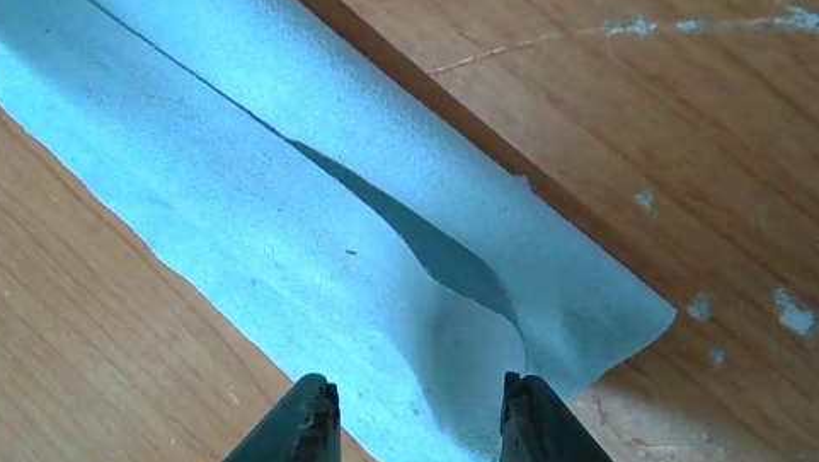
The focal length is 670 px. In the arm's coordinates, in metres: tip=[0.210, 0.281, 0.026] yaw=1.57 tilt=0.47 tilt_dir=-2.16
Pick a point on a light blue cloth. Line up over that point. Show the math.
Light blue cloth: pixel (366, 246)
Going straight down, the gripper lands at: (448, 369)
Gap right in the picture ≈ -0.014 m
Gap up in the picture ≈ 0.018 m
Picture right, in the arm's axes = (cos(yaw), sin(yaw)) = (cos(1.57), sin(1.57)) = (0.001, 1.000)
Picture up, in the arm's axes = (-sin(yaw), cos(yaw)) = (-1.000, 0.001)
Move = gap right × picture right + gap up × picture up = -0.014 × (0.001, 1.000) + 0.018 × (-1.000, 0.001) = (-0.018, -0.014) m
Target = tip + move = (0.210, 0.281) + (-0.018, -0.014) = (0.192, 0.267) m
Length of the move = √((-0.018)² + (-0.014)²) = 0.023 m
Lined up before the move (within 0.02 m)? 0.023 ≥ 0.02, so no
